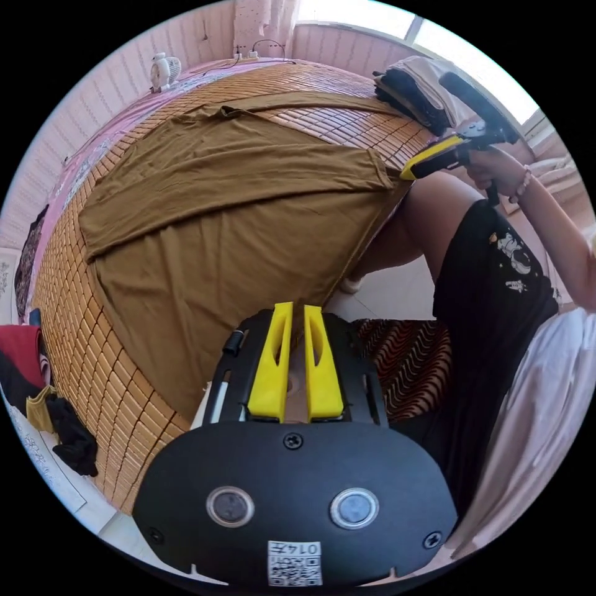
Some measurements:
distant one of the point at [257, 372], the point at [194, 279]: the point at [194, 279]
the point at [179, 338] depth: 15.7 centimetres
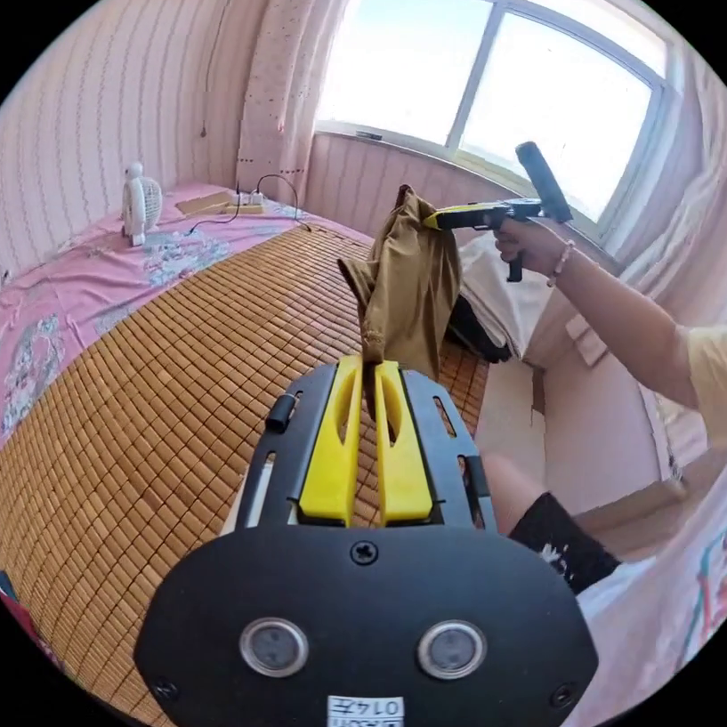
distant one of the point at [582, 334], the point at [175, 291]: the point at [582, 334]
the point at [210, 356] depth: 41.3 centimetres
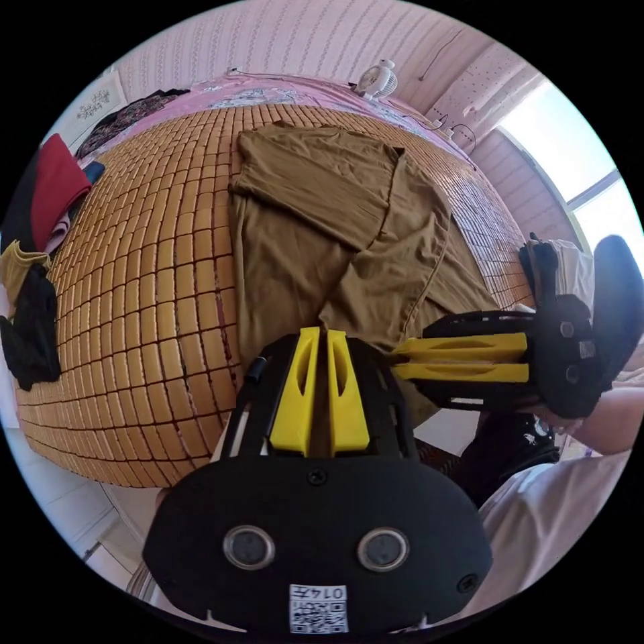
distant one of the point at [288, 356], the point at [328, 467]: the point at [288, 356]
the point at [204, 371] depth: 14.1 centimetres
